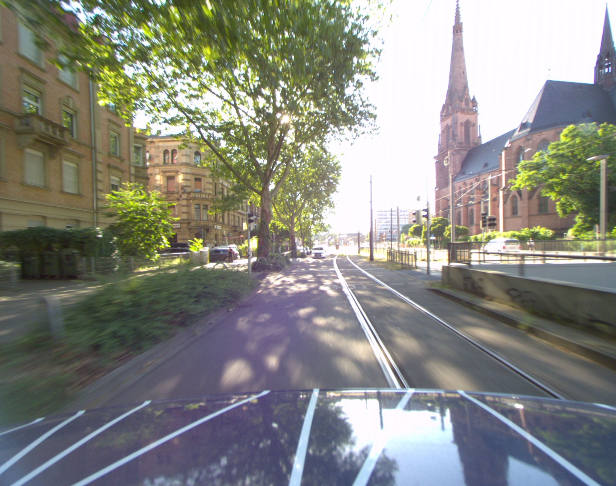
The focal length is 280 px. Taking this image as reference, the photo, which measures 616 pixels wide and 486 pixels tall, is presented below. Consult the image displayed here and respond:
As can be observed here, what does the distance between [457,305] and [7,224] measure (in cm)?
2078

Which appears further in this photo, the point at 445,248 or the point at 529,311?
the point at 445,248

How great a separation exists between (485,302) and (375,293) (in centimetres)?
500

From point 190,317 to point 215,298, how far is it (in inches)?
47.4

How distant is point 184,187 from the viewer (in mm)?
38109

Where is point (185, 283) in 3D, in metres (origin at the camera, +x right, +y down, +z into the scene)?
(-2.79, 0.93, 6.55)

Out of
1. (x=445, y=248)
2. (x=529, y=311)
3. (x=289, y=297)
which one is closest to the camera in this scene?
(x=529, y=311)

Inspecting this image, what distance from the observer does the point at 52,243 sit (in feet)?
42.4

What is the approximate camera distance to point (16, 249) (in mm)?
15093

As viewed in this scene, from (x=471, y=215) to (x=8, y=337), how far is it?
8888 cm

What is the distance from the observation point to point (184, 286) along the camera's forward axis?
606 cm

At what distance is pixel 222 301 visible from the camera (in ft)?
22.0

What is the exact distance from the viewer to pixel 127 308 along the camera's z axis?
471cm

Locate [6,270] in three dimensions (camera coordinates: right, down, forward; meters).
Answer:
(-9.62, 0.89, 9.35)

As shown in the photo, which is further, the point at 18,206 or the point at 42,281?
the point at 18,206

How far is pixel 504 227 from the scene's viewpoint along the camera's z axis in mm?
52925

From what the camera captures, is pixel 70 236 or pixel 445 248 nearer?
pixel 70 236

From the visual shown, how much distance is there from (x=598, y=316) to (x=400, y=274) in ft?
27.0

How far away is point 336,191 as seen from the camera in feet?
131

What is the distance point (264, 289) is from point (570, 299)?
10090mm

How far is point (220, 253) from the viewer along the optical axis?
2875 centimetres

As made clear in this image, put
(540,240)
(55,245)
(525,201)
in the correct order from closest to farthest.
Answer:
(55,245) < (540,240) < (525,201)

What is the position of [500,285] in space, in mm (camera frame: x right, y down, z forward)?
(5935, 1298, 8350)
